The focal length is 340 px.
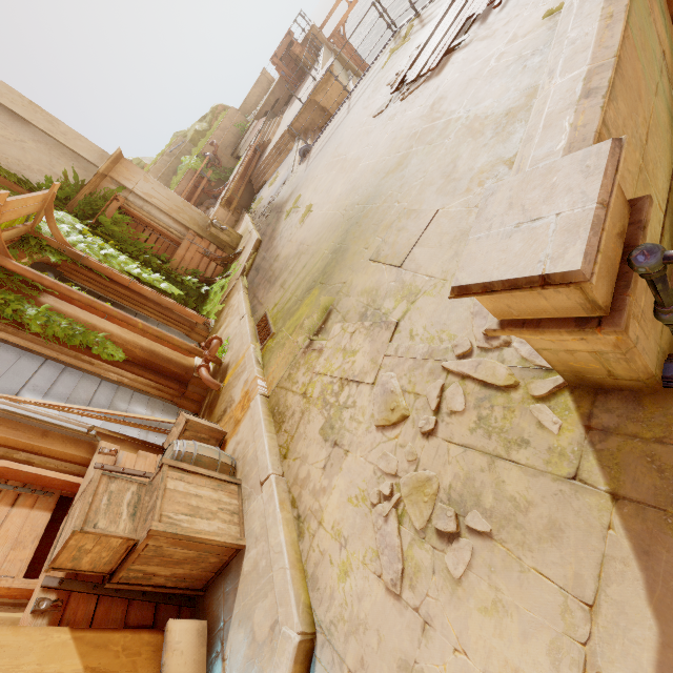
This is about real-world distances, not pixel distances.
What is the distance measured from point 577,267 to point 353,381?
9.07 feet

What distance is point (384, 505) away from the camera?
2.62 metres

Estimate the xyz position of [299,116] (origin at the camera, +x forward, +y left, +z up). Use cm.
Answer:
(1516, 168, 993)

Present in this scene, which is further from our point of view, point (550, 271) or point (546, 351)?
point (546, 351)

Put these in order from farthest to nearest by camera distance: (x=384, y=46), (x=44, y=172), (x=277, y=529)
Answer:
1. (x=384, y=46)
2. (x=44, y=172)
3. (x=277, y=529)

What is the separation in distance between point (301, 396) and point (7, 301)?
5.01 m

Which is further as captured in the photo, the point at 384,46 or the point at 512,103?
the point at 384,46

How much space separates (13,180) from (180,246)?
14.0 ft

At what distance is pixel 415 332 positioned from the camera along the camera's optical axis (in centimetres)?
334

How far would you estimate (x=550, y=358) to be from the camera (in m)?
1.84

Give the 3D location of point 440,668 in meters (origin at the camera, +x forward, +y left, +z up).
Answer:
(1.89, -0.58, -1.86)

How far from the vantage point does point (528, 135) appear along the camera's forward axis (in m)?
1.69

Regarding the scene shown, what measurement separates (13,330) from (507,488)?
7.03 meters

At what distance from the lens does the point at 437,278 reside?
3.48m

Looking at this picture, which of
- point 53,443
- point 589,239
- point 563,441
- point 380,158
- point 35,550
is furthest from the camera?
point 380,158

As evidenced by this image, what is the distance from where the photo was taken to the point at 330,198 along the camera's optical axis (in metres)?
7.45

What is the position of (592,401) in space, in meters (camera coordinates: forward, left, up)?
(1.94, -1.48, -0.37)

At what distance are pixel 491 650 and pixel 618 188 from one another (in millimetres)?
2291

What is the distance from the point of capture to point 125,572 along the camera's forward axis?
10.5 ft

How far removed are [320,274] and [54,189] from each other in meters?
6.28

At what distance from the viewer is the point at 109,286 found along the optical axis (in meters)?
8.16

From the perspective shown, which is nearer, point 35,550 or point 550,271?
point 550,271

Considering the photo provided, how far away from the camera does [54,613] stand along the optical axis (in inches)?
116
